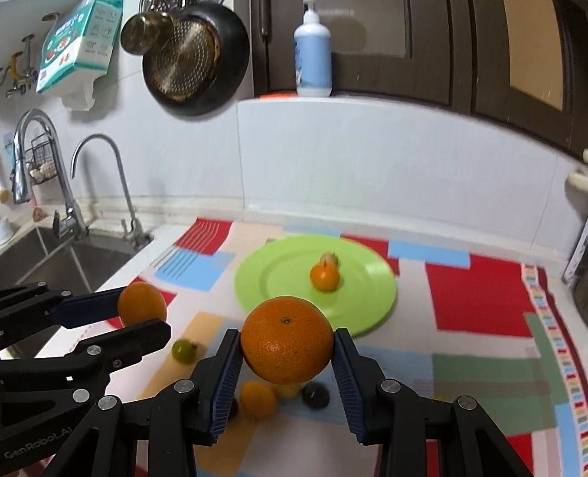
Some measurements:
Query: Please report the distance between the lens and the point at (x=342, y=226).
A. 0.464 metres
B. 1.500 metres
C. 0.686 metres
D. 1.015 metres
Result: A
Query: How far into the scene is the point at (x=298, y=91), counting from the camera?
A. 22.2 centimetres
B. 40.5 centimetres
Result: B
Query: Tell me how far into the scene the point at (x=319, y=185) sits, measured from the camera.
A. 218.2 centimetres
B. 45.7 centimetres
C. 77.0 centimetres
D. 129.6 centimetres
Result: B
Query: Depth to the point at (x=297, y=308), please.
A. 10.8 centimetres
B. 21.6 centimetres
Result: A
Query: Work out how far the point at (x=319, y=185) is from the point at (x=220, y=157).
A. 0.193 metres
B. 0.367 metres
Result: A
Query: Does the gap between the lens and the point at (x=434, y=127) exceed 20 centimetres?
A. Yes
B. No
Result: A
